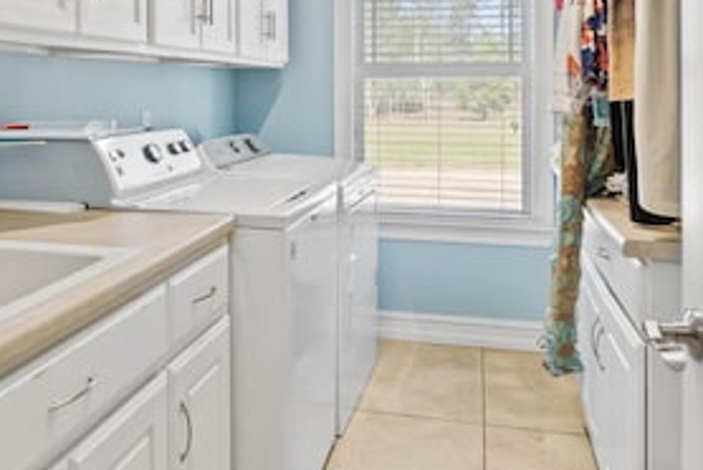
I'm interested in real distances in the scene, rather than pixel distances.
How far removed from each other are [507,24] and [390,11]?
562 mm

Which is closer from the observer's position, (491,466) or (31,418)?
(31,418)

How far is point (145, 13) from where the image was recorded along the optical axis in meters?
2.11

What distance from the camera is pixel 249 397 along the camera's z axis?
2036 millimetres

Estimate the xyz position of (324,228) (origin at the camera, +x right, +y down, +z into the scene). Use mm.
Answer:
(-89, -30, 2399)

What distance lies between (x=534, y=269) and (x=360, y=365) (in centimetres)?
108

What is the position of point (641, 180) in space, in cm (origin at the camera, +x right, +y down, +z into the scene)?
(61, -13, 165)

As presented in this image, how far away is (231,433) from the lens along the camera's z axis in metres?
2.05

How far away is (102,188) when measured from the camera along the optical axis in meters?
1.97

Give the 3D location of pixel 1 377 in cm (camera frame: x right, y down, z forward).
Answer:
(-49, 19, 105)

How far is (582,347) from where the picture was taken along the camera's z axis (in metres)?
2.69

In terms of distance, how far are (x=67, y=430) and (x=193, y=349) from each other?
53 cm

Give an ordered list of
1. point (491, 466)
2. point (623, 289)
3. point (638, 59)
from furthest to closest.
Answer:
point (491, 466), point (623, 289), point (638, 59)

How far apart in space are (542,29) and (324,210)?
1708 millimetres

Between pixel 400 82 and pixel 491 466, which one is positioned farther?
pixel 400 82

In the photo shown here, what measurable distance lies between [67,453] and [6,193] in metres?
0.95

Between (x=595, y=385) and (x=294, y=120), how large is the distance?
6.44 ft

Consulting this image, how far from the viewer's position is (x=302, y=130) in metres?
3.76

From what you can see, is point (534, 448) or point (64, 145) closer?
point (64, 145)

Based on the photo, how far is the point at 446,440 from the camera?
2825mm

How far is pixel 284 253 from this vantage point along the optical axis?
1.95 metres

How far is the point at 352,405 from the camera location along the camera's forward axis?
9.74 feet

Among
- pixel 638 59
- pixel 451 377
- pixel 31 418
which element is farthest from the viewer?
pixel 451 377
